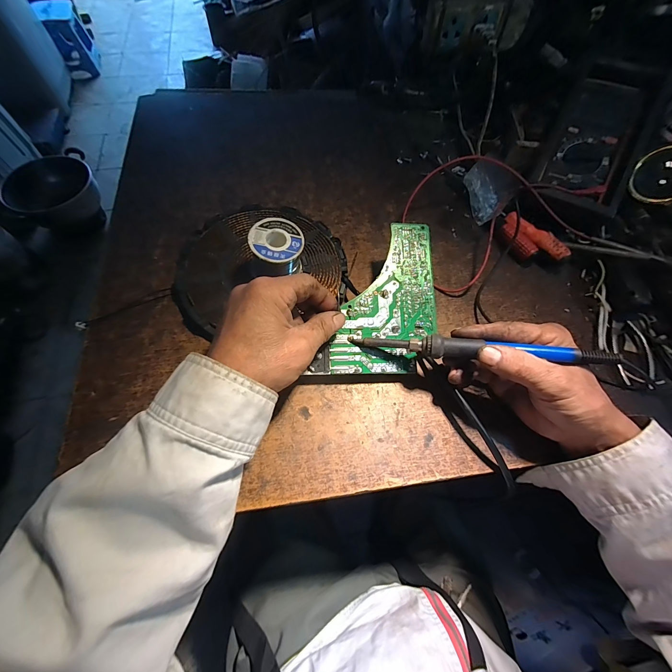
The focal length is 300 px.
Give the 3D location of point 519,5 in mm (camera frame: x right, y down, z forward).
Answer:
(246, -443, 402)

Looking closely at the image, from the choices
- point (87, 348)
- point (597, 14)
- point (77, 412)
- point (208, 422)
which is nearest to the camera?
point (208, 422)

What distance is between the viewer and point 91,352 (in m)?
0.296

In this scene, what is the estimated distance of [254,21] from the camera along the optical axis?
1.619 m

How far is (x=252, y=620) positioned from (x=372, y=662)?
0.621ft

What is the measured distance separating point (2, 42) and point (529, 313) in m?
2.428

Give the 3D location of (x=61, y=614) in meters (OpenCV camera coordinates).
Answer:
(-0.152, 0.153, 0.165)

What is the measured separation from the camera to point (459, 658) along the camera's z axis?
334 millimetres

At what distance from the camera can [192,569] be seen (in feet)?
0.646

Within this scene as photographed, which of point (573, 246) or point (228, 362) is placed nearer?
point (228, 362)

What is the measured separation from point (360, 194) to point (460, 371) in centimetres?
28.7

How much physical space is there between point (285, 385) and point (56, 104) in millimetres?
2455

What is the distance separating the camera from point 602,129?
1.317 feet

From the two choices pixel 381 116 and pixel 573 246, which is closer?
pixel 573 246

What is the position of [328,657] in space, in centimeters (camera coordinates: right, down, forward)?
(-0.9, 38.8, 36.2)

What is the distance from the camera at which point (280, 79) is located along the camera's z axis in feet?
5.690

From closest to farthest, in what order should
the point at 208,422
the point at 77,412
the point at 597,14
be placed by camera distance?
the point at 208,422
the point at 77,412
the point at 597,14

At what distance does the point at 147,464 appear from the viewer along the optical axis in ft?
0.590

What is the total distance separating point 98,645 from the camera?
16.0 centimetres

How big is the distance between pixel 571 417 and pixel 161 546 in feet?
1.030

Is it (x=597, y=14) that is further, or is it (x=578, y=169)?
(x=597, y=14)

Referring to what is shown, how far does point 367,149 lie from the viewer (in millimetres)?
464

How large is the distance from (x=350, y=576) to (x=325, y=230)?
0.521 meters
